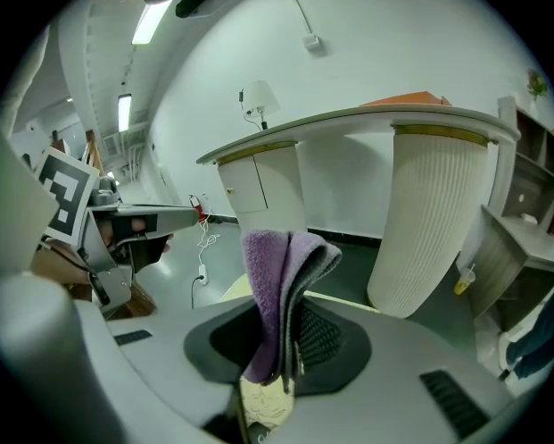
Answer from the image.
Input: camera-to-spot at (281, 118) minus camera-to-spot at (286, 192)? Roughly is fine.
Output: 19 cm
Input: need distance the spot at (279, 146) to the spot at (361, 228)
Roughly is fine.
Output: 73 cm
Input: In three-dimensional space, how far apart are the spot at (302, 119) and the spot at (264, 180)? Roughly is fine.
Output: 28 cm
